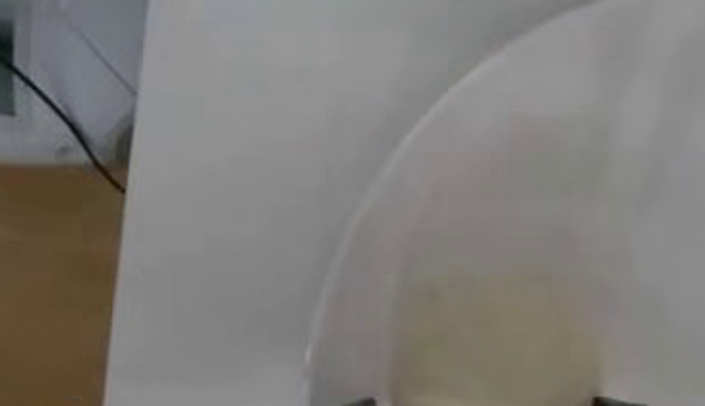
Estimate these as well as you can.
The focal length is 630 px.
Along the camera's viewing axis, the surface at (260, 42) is 9.8in out.
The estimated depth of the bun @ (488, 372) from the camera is 9.0in.
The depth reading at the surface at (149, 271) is 9.7in.
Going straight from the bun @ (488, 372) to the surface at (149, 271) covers 5.2in.
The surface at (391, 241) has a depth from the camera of 8.8in.
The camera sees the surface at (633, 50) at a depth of 8.6in.
